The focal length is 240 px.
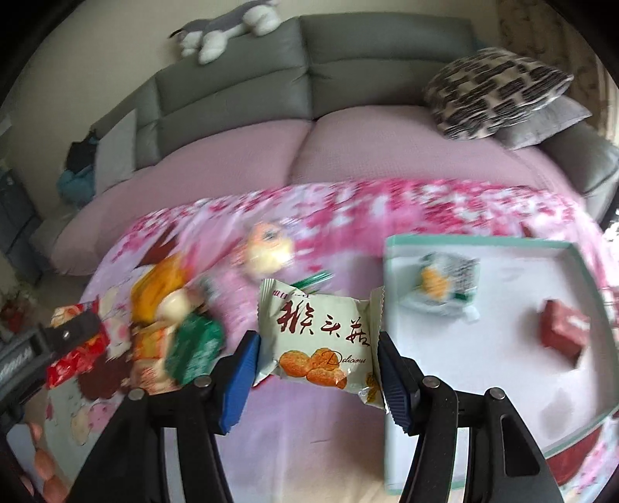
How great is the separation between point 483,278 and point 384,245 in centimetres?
12.2

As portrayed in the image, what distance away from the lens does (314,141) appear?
541 millimetres

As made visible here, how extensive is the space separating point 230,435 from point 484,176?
533mm

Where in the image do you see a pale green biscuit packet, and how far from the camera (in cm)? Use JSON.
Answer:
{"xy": [320, 343], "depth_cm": 10.5}

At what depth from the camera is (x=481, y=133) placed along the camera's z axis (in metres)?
0.380

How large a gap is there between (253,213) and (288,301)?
10.78 inches

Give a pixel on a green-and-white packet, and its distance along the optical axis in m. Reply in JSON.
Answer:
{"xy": [445, 290], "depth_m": 0.184}

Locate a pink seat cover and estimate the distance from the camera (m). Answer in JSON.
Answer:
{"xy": [271, 154], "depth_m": 0.554}

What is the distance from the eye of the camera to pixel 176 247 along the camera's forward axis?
0.333m

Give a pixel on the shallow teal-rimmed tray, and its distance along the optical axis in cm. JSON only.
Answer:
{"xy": [502, 243], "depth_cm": 21.1}

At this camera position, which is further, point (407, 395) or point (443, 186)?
point (443, 186)

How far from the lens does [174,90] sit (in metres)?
0.754

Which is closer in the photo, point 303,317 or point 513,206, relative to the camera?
point 303,317

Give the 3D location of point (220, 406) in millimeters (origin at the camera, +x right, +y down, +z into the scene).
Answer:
(-31, 44, 65)

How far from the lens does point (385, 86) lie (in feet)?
2.098

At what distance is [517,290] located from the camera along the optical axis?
19.0 cm

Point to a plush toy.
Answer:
(228, 27)

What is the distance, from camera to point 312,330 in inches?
4.30

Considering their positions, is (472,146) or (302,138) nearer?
(472,146)

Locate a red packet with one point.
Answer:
(565, 329)

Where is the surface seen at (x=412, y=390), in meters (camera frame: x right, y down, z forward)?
(0.034, 0.041, 0.070)

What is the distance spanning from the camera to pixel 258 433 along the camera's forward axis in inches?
6.46

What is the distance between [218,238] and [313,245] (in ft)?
0.484
